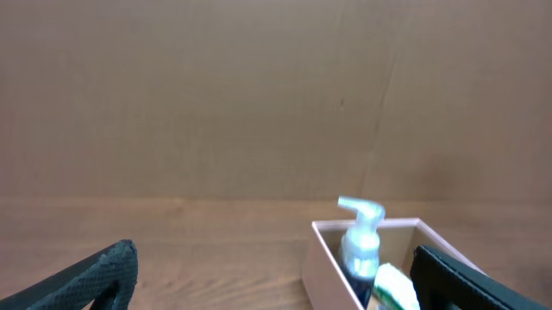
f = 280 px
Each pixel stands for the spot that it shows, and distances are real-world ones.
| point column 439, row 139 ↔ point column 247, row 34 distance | 53.1 cm |
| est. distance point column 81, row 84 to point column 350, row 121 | 54.6 cm |
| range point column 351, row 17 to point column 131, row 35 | 41.8 cm |
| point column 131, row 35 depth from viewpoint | 49.8 cm |
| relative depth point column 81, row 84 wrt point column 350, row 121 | -12.6 cm |
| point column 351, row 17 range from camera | 55.5 cm |
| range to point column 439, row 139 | 70.2 cm |
